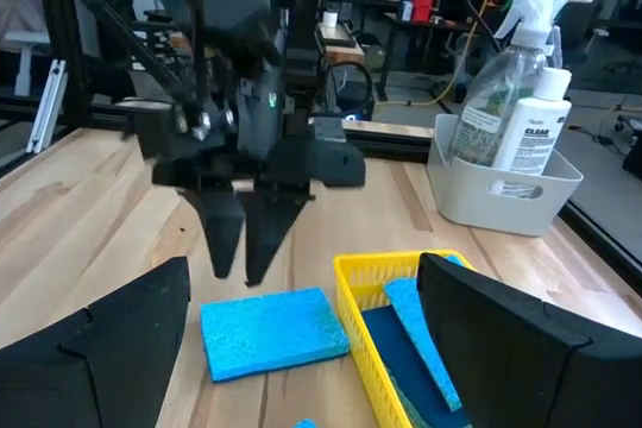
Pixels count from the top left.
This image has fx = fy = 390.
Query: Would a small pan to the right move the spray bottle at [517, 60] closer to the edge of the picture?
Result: no
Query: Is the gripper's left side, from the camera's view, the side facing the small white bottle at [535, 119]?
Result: no
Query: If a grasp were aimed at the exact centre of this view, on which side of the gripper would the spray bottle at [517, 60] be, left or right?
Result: right
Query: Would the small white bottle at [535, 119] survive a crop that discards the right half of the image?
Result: no
